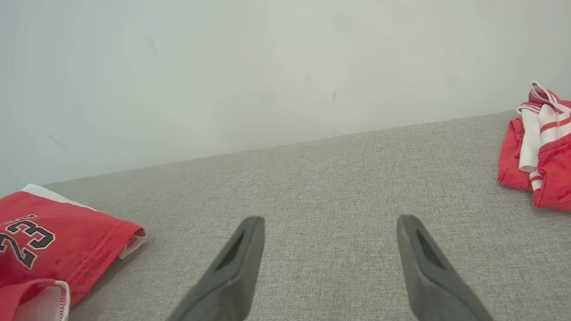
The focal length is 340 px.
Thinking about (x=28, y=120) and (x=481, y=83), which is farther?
(x=28, y=120)

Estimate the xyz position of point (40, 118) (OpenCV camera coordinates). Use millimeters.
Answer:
(-449, -75, 688)

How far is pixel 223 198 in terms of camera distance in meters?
0.320

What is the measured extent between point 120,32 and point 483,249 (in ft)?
1.884

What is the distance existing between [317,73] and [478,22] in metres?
0.228

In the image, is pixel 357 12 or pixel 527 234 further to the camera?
pixel 357 12

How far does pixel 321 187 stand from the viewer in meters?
0.286

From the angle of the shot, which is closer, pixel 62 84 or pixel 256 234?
pixel 256 234

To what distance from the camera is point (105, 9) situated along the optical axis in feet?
1.775

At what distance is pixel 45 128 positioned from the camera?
69.7 cm

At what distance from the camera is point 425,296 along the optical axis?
0.243 feet

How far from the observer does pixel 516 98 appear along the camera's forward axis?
44.0 centimetres

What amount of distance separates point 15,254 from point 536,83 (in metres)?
0.435

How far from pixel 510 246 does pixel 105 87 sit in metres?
0.634

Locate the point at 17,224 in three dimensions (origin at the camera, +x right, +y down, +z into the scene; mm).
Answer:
(-189, 46, 259)

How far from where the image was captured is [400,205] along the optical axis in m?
0.234

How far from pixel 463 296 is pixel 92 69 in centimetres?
66.1

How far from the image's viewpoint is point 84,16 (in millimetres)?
556

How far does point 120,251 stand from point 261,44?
34.4 centimetres

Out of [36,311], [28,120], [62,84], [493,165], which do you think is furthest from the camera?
[28,120]

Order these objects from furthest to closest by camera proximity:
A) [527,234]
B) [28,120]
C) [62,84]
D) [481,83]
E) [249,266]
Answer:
[28,120]
[62,84]
[481,83]
[527,234]
[249,266]

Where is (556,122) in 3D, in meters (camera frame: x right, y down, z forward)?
(0.171, -0.025, 0.189)

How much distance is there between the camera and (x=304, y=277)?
0.204 metres
